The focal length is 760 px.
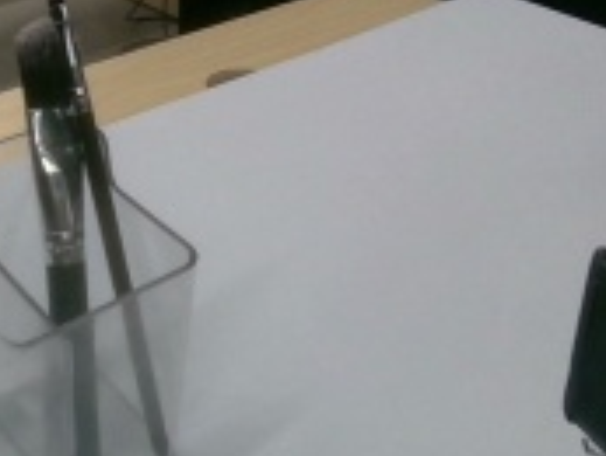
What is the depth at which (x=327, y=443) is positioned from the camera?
0.266 m

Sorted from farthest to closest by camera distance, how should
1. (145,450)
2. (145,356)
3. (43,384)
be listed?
(145,450) > (145,356) > (43,384)

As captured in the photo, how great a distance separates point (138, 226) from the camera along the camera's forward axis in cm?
21.1

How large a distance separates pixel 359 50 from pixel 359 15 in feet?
0.385

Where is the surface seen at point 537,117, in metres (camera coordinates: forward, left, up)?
(0.481, -0.132, 0.064)

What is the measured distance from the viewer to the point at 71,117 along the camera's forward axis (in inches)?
8.12

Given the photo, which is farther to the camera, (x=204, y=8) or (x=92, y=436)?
(x=204, y=8)

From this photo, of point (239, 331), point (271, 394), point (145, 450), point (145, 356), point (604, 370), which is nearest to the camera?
point (604, 370)

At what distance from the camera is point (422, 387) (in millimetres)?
295

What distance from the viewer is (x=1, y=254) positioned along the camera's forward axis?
0.215 metres

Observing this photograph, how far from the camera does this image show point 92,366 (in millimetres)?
186

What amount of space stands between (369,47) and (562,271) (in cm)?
23.0

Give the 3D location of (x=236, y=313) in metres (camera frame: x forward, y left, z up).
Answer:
(0.308, 0.028, -0.035)

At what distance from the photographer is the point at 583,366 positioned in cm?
9.7

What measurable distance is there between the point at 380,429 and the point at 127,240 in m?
0.118

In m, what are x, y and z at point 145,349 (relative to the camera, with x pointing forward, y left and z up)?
(0.199, 0.042, -0.032)

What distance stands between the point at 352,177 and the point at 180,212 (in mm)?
95

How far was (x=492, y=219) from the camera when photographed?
389 mm

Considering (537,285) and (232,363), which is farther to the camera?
(537,285)

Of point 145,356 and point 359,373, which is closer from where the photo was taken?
point 145,356

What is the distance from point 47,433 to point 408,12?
1.746ft

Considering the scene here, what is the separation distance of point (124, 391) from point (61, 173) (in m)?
0.063

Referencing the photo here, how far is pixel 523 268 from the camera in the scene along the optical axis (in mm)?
363
